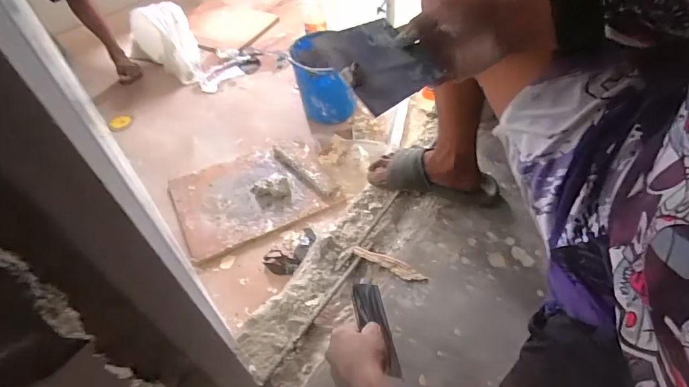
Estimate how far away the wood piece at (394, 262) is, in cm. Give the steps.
Edge pixels: (356, 246), (422, 280)
Actual size ~ 14.9 cm
Apparent size = sqrt((422 - 356)**2 + (280 - 246)**2) = 74 px
Focal length ~ 400 px
Distance = focal length * actual size / apparent size = 400 * 14.9 / 74 = 80.5 cm
